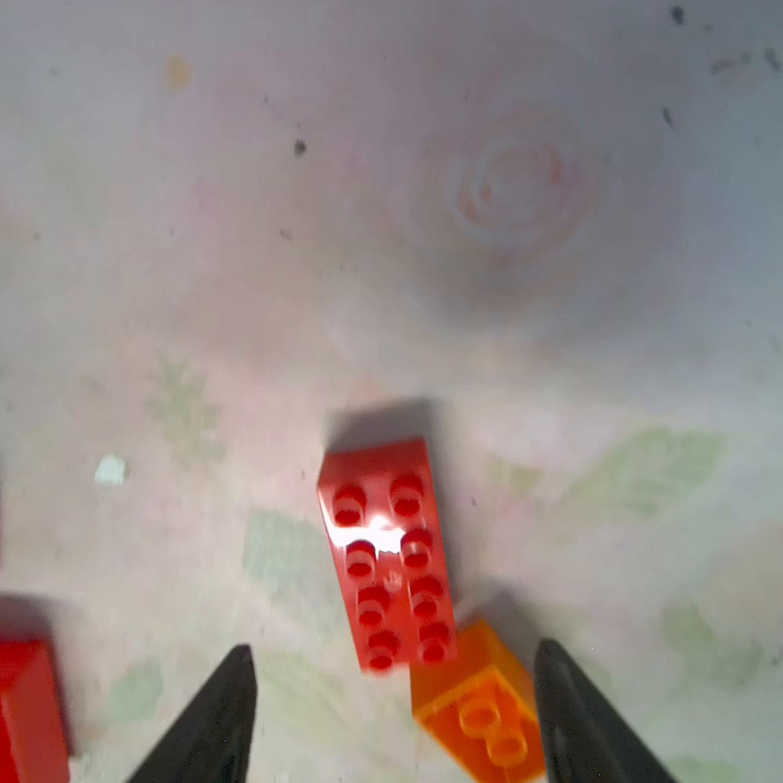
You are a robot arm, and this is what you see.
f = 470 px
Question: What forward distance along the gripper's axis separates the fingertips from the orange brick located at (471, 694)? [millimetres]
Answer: Looks like 33 mm.

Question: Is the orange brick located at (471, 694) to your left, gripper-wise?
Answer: no

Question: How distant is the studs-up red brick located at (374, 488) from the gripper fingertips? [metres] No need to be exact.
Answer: approx 0.04 m

